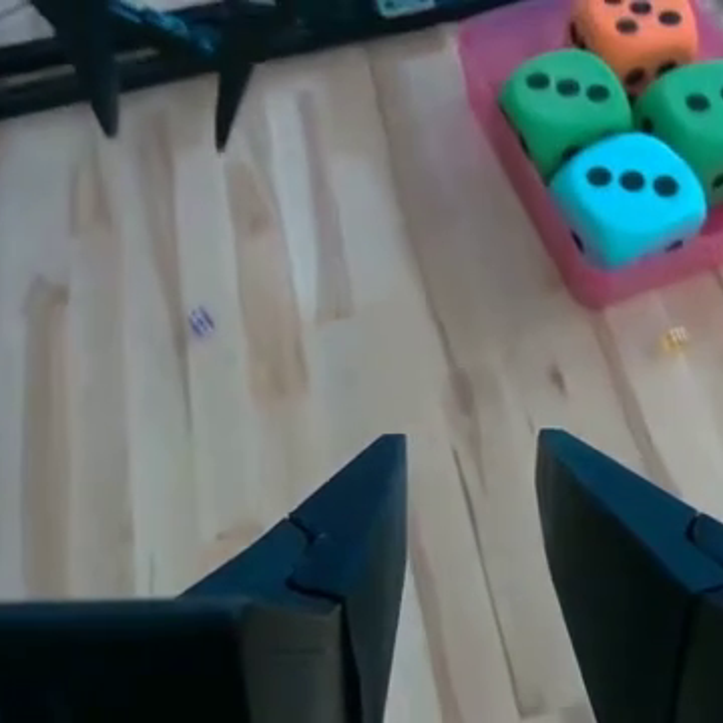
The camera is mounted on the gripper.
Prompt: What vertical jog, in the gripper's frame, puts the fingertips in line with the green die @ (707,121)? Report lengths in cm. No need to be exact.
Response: up by 5 centimeters

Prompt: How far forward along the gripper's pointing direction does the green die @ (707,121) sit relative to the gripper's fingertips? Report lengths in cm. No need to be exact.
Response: about 38 centimeters

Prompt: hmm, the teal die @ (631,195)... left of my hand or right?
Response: right

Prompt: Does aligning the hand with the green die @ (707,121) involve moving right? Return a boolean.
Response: true

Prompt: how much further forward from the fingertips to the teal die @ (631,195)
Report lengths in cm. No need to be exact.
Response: about 34 centimeters

